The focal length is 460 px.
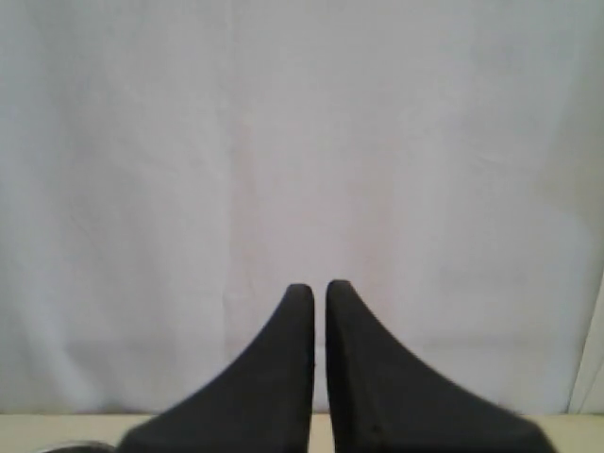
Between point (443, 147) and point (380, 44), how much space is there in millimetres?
138

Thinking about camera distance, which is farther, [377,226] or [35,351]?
[35,351]

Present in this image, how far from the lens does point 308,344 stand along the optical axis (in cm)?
8.7

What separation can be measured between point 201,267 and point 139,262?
81 mm

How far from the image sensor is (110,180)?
22.68 inches

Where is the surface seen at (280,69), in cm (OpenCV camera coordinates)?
(-2.3, -15.8, 52.9)

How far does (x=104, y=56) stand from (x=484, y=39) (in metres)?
0.425

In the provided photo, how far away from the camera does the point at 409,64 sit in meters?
0.521

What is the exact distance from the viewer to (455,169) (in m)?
0.552

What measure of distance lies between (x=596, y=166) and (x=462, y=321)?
245mm

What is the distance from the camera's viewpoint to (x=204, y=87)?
0.539 metres

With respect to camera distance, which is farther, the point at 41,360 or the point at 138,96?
the point at 41,360

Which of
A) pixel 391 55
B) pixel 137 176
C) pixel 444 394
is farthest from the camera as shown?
pixel 137 176

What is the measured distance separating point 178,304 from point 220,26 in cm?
35.2

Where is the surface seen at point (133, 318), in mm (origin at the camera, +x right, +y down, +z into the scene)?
(-226, 148, 630)

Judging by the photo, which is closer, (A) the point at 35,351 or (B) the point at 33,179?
(B) the point at 33,179

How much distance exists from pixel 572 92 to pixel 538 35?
75 mm

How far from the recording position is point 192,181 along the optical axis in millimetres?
571

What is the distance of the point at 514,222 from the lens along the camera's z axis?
568mm

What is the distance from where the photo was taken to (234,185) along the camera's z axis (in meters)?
0.569

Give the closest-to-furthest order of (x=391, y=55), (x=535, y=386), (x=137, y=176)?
1. (x=391, y=55)
2. (x=137, y=176)
3. (x=535, y=386)

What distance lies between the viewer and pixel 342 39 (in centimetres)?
51.8

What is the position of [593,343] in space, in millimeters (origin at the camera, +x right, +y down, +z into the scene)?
(376, 175, 605)
